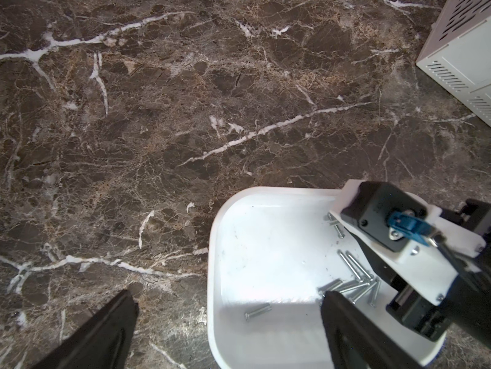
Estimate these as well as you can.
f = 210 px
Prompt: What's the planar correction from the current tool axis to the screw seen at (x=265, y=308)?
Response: Go 43 millimeters to the right and 145 millimeters down.

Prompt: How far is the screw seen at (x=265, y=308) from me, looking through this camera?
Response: It's roughly 245 millimeters from the lens.

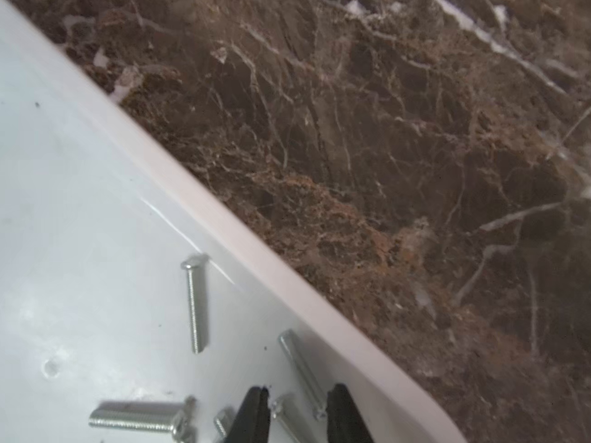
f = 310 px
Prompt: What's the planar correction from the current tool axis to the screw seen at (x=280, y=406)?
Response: Go 6 millimeters to the left and 24 millimeters down.

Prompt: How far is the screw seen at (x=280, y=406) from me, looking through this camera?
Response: It's roughly 121 millimeters from the lens.

